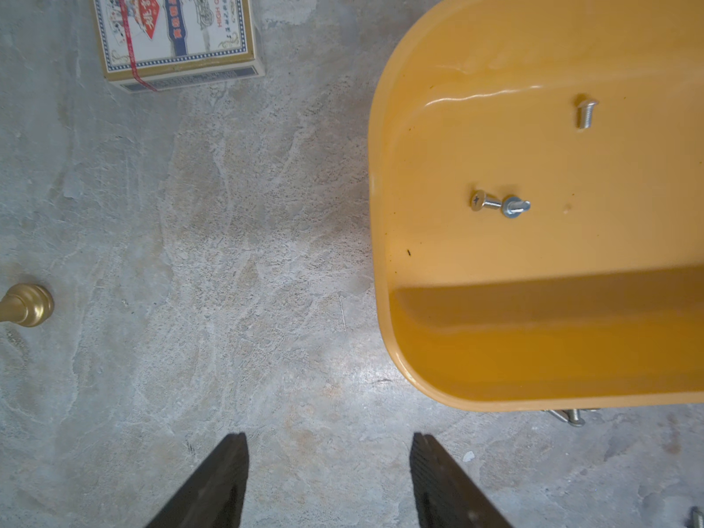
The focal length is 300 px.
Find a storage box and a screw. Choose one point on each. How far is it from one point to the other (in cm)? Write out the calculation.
Storage box: at (194, 42), depth ~ 15.8 cm
Screw: at (590, 103), depth ~ 15.9 cm
Difference across the image ~ 21.5 cm
Depth difference = 15.9 - 15.8 = 0.1 cm
Distance = sqrt(difference across the image**2 + depth difference**2) = sqrt(21.5**2 + 0.1**2) = 21.5 cm
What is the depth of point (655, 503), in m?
0.208
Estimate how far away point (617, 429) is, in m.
0.200
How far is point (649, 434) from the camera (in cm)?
20.0
